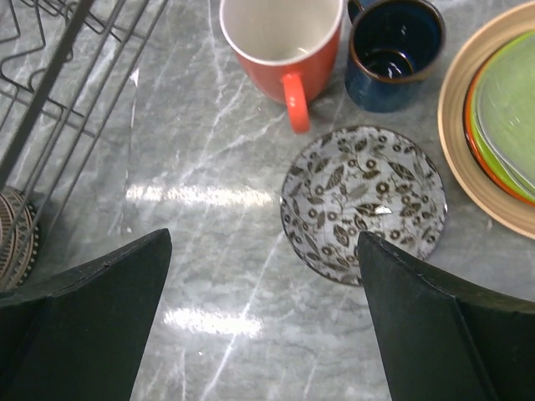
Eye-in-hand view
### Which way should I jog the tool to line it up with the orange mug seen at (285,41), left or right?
right

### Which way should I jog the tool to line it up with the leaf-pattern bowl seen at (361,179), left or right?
right

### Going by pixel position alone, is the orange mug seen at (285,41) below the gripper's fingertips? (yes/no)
No

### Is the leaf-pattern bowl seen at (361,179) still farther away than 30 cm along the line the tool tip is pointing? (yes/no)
No

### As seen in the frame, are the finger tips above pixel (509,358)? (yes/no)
Yes

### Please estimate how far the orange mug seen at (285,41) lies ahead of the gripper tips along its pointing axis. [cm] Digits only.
22.6

